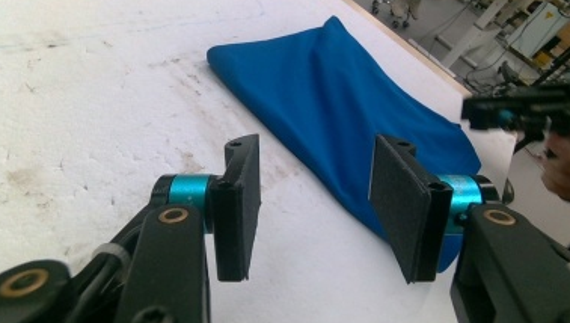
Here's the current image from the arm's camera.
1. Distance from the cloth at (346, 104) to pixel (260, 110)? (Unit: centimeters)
~8.4 cm
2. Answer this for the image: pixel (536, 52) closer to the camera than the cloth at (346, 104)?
No
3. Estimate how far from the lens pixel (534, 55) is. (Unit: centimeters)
339.7 cm.
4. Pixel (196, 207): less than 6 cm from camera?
No
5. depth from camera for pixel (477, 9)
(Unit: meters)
About 3.306 m.
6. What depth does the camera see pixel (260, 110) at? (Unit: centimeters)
Looks like 23.8 cm.
